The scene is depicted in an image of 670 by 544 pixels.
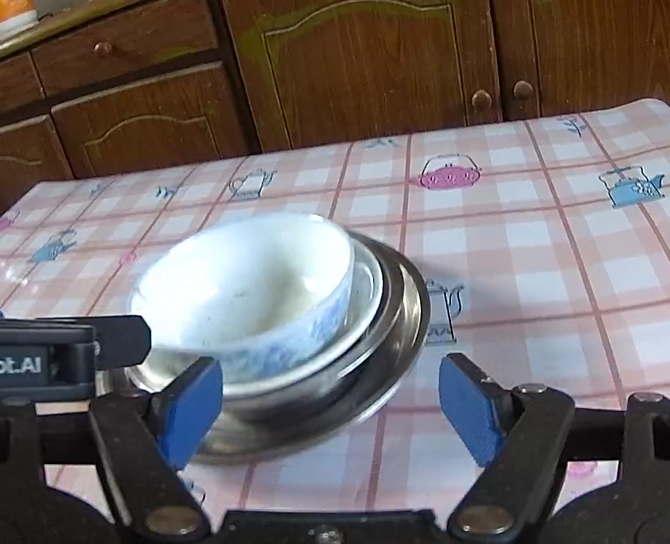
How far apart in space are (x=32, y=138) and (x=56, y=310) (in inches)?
24.39

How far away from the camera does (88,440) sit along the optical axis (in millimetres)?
84

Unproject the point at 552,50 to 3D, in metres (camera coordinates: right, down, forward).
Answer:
(0.301, -0.301, 0.648)

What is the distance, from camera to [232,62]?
779 mm

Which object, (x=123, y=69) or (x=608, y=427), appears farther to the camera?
(x=123, y=69)

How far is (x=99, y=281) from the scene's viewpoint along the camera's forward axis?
1.549ft

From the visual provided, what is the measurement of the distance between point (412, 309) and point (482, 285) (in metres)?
0.078

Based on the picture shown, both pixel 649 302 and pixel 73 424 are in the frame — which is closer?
pixel 73 424

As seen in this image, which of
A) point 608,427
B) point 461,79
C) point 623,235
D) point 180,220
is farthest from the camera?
point 461,79

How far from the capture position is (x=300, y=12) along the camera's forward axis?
0.684 metres

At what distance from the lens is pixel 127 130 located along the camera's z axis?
0.853m

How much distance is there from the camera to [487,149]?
52.4 centimetres

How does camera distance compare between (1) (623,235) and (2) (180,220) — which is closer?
(1) (623,235)

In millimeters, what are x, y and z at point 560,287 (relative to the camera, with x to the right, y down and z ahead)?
(151, 12, 338)

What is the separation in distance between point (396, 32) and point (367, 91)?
0.323 ft

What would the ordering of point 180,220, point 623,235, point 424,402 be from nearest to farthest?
1. point 424,402
2. point 623,235
3. point 180,220

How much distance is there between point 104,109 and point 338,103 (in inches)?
16.35

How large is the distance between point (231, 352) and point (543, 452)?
0.646ft

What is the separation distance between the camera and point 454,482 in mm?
243

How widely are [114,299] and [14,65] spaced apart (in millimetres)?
675

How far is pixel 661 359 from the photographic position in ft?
0.869

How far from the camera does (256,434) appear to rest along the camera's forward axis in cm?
27.1

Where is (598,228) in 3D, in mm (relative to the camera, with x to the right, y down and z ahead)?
(204, -31, 377)
